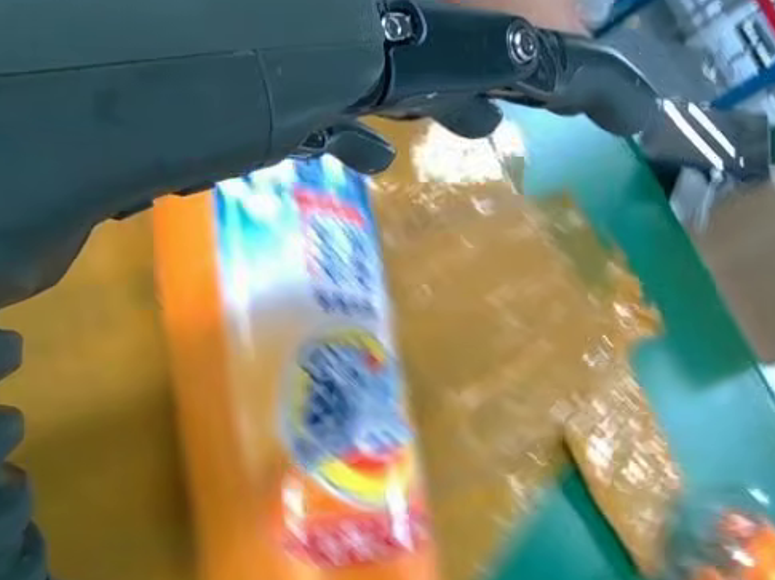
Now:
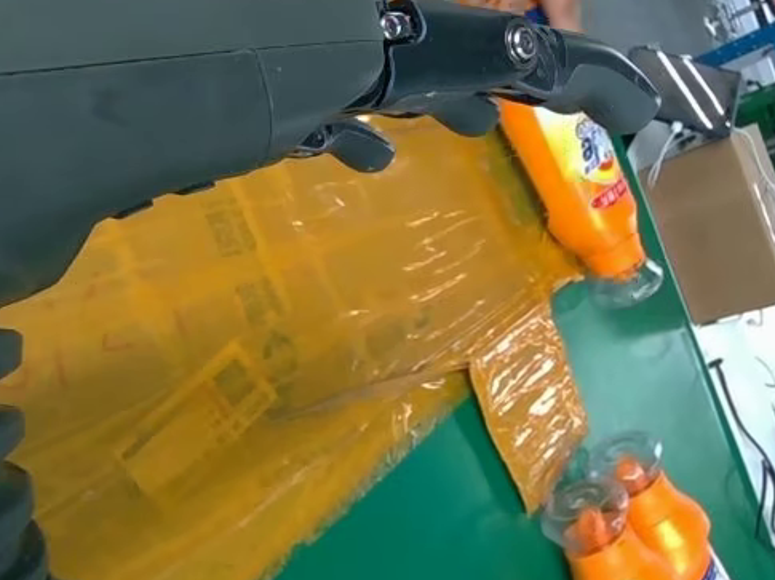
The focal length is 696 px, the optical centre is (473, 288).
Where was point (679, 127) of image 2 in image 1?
[717, 175]
